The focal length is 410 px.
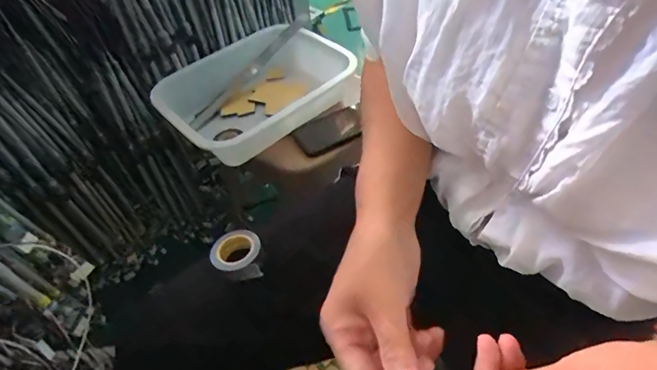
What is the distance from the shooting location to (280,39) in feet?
2.75

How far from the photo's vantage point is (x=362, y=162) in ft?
1.12

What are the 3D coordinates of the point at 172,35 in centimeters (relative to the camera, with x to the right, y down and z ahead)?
(-28.1, -27.0, 73.7)

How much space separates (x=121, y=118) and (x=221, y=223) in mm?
409

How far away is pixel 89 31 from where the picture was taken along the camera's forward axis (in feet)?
2.31

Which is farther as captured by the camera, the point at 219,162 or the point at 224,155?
the point at 219,162

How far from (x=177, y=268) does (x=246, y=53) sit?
59.5cm

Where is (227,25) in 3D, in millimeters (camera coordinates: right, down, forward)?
(-197, -310, 795)

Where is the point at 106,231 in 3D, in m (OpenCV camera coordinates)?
(-0.464, 0.098, 0.857)

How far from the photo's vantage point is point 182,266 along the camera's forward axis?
1.09m

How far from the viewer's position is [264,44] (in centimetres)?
83.5

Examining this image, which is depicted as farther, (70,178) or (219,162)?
(219,162)

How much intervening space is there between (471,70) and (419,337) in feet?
0.57

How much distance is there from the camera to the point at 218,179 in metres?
1.03

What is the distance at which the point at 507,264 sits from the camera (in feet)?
1.04

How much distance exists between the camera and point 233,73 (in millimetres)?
809

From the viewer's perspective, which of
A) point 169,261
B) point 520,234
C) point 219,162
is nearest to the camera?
point 520,234

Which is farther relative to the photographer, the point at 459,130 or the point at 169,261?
the point at 169,261

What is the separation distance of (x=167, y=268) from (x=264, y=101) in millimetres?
540

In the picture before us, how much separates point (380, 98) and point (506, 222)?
0.14m

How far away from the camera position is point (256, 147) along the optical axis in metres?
0.68

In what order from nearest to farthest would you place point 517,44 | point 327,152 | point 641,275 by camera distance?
point 517,44 < point 641,275 < point 327,152

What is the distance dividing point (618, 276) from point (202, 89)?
720mm
